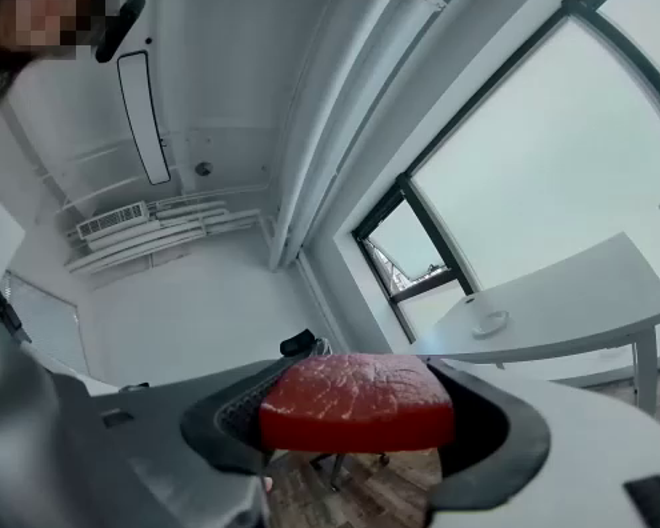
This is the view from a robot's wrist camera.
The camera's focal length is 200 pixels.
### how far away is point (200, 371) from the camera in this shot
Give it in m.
Roughly 2.10 meters.

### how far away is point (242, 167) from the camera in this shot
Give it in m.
Roughly 2.49 meters.

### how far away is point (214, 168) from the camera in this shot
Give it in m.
Roughly 2.31 meters.

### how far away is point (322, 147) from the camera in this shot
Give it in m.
Roughly 1.25 meters.

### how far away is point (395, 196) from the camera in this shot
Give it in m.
Roughly 1.63 meters.

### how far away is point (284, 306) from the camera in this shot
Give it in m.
Roughly 2.71 meters.

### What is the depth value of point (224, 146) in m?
Roughly 2.08 meters.

